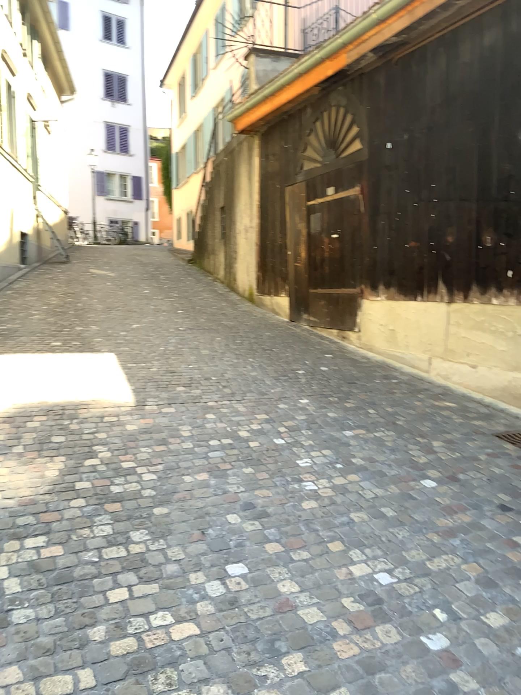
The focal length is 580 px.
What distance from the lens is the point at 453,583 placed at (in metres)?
2.63

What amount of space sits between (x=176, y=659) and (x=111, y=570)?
0.63m

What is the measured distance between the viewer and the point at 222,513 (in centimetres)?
313

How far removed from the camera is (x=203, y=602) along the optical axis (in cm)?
240

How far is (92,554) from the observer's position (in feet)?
8.81

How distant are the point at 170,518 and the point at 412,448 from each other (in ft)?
6.45

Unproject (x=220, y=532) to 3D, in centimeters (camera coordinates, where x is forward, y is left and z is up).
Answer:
(293, 21, -95)

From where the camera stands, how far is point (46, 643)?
213cm

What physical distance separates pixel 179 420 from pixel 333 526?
5.81ft

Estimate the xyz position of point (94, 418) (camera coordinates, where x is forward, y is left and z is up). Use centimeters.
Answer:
(438, 126, -55)

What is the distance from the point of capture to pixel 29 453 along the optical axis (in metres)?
3.69

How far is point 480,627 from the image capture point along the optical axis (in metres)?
2.35

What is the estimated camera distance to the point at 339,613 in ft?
7.81

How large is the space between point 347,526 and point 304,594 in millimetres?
657

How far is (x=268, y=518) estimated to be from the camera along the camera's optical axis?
10.2 ft

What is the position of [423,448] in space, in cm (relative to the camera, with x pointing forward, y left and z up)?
(421, -118, -75)

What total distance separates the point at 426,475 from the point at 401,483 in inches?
9.3
